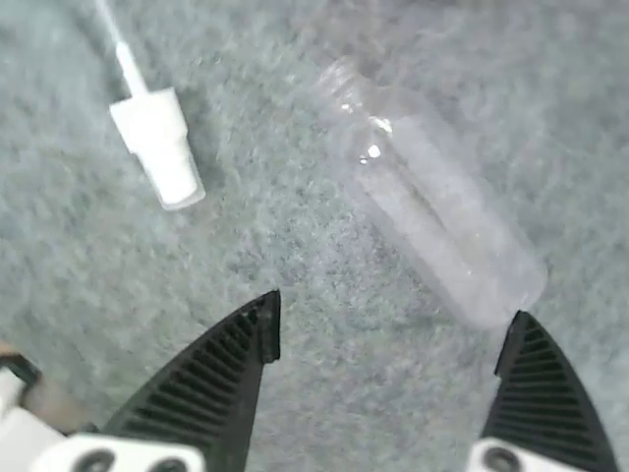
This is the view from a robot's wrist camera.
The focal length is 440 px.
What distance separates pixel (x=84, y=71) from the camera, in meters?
Pixel (x=84, y=71) is at a depth of 0.163m.

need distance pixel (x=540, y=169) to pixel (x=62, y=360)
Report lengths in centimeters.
Taking depth into account, pixel (x=540, y=169) and pixel (x=62, y=360) are 23.0cm apart.

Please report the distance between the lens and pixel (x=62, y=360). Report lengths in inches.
Measured from the camera, pixel (x=62, y=360) is 8.2in away.

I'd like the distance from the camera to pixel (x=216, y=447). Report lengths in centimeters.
Relative to the camera, pixel (x=216, y=447) sits at a depth of 8.2cm.

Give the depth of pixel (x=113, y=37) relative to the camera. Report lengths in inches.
The distance from the camera to pixel (x=113, y=37) is 6.3in.

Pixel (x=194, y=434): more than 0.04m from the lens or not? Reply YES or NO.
YES

